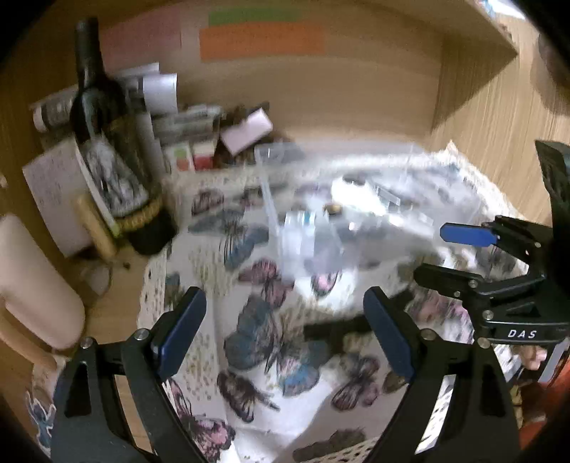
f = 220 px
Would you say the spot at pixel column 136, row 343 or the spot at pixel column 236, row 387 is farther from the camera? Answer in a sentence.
In this photo, of the spot at pixel column 136, row 343 and the spot at pixel column 236, row 387, the more distant one is the spot at pixel column 236, row 387.
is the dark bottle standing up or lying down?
standing upright
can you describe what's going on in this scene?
a table covered with a white, butterfly-patterned cloth has a clear plastic bin and a slim black object on it. a dark bottle and some clutter sit off to the left, and a black mechanical device comes in from the right. two dark gripper fingers show at the bottom of the view.
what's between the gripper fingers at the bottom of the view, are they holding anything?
nothing, they're open and empty
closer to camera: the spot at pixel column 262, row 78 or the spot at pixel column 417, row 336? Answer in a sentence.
Out of the spot at pixel column 262, row 78 and the spot at pixel column 417, row 336, closest to the camera is the spot at pixel column 417, row 336.
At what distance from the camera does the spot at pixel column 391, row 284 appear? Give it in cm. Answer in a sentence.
The spot at pixel column 391, row 284 lies at roughly 19.7 cm from the camera.
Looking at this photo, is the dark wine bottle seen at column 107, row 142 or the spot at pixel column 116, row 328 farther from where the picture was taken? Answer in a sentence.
Given the dark wine bottle seen at column 107, row 142 and the spot at pixel column 116, row 328, the farther one from the lens is the spot at pixel column 116, row 328.
